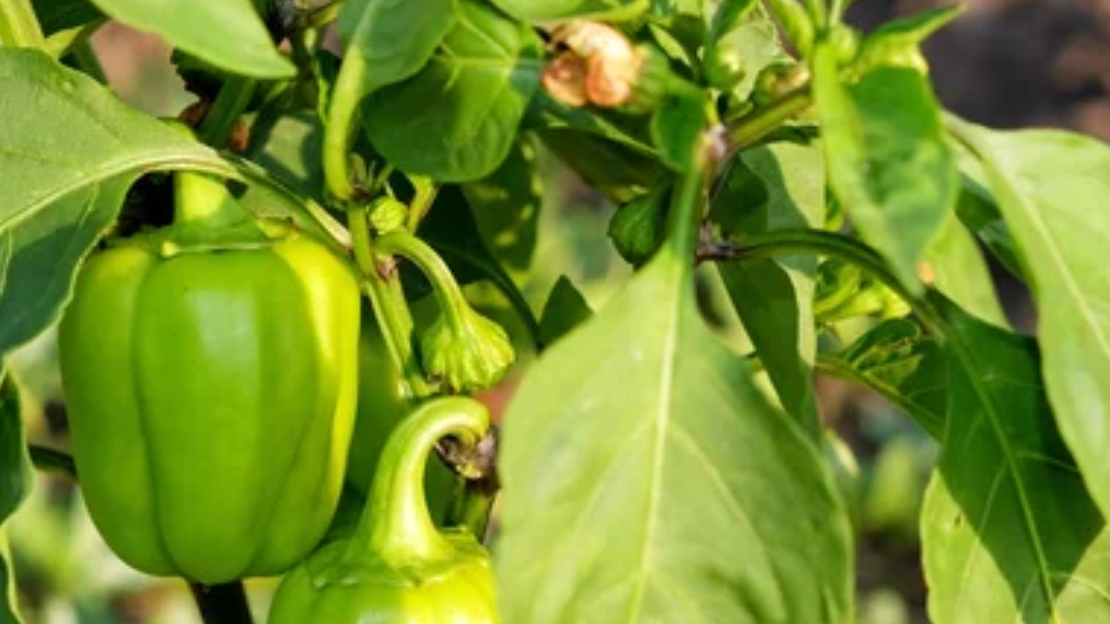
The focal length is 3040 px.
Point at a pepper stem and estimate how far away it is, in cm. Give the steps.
Position in the image: (405, 481)
Endpoints: (382, 558), (449, 399)
Span in the image = √((449 − 382)² + (558 − 399)²) = 173 px
Actual span ≈ 4.2 cm
Distance = focal length × actual span ÷ span in the image = 3040 × 4.2 ÷ 173 = 73.8 cm
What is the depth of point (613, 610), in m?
0.65
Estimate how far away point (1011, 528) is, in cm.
70.4
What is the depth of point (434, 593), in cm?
74.3
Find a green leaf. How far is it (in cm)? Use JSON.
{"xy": [654, 563], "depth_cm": 65.6}
